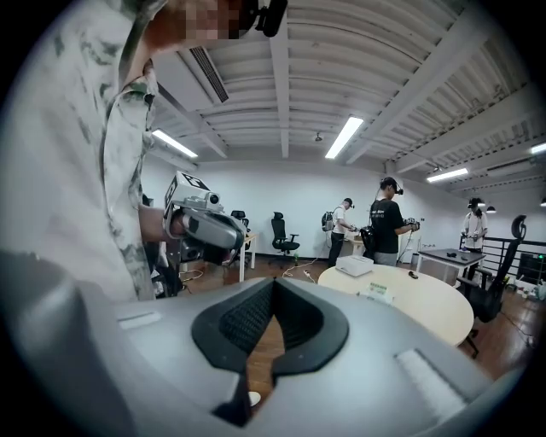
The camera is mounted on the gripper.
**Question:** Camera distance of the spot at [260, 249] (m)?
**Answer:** around 3.36 meters

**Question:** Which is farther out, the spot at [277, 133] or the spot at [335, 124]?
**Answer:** the spot at [277, 133]

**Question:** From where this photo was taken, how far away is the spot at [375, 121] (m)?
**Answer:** around 1.60 meters

